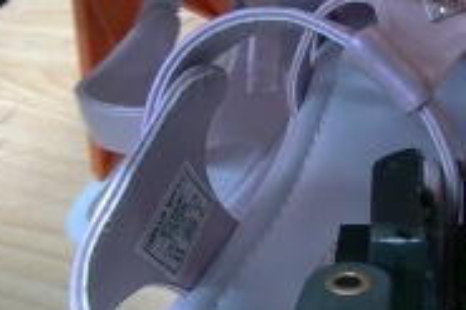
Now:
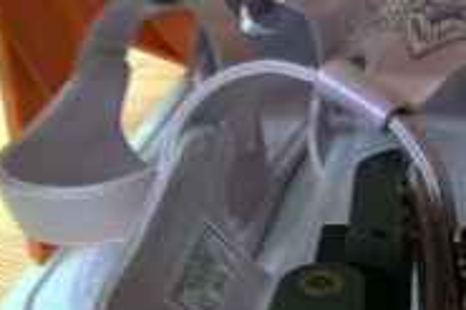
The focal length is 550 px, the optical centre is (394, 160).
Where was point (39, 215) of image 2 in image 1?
[109, 129]
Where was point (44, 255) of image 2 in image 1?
[105, 171]
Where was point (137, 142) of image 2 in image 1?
hidden
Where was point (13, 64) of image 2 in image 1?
[88, 14]
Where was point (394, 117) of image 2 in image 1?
moved
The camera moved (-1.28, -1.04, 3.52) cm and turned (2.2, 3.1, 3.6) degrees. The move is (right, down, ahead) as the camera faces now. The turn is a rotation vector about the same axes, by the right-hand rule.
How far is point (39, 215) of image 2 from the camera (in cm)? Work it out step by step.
Match in image 1: (109, 129)
Lens distortion: small
Without the rotation = (109, 129) rotated by (-2.2, -3.1, -3.6) degrees = (70, 169)
Shift in y = 169 - 215 = -46 px
Pixels from centre = 169 - 160 = 9 px
Depth = (focal length * move down - pixels from centre * move ahead) / shift = (550 * (-1.04) - 9 * 3.52) / (-46) = (-572 - 31.68) / (-46) = -603.68 / (-46) = 13.1 cm
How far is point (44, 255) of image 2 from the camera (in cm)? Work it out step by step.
Match in image 1: (105, 171)
Lens distortion: small
Without the rotation = (105, 171) rotated by (-2.2, -3.1, -3.6) degrees = (67, 213)
Shift in y = 213 - 255 = -42 px
Pixels from centre = 213 - 160 = 53 px
Depth = (focal length * move down - pixels from centre * move ahead) / shift = (550 * (-1.04) - 53 * 3.52) / (-42) = (-572 - 186.56) / (-42) = -758.56 / (-42) = 18.1 cm
